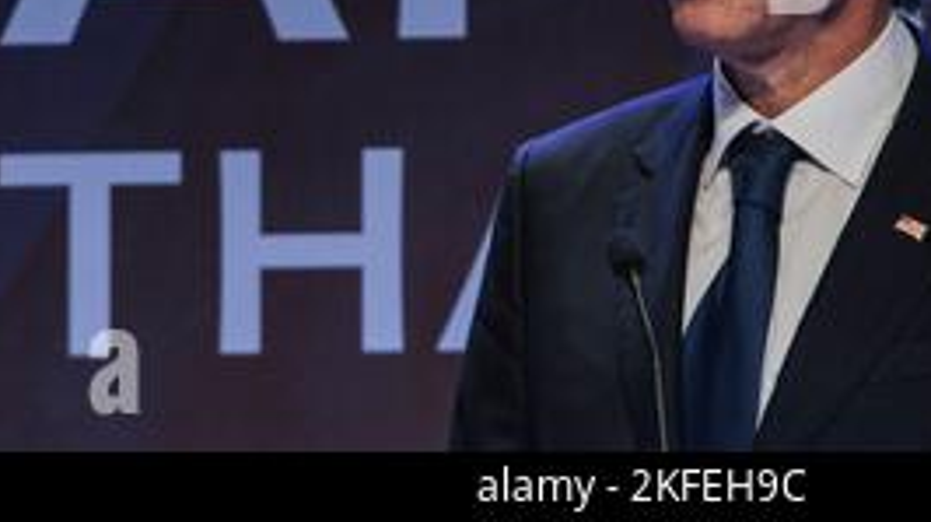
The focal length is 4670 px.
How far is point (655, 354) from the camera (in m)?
4.363
